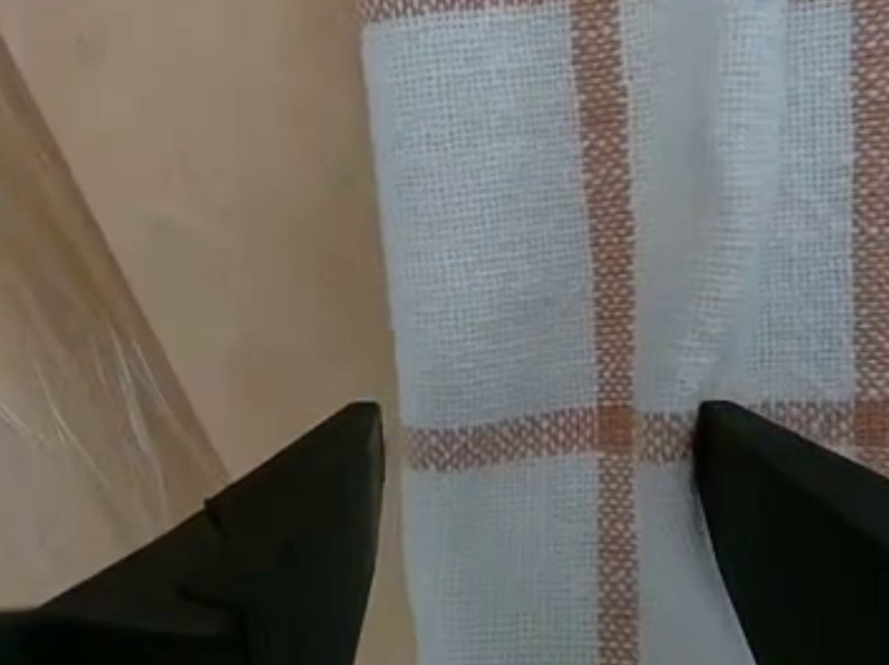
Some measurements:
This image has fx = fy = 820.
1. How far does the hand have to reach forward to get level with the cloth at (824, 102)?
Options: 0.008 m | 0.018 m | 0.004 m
0.018 m
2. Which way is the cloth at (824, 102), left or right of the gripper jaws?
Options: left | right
right
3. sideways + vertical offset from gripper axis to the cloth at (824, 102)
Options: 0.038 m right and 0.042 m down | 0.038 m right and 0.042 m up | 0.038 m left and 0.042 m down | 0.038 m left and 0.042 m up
0.038 m right and 0.042 m up
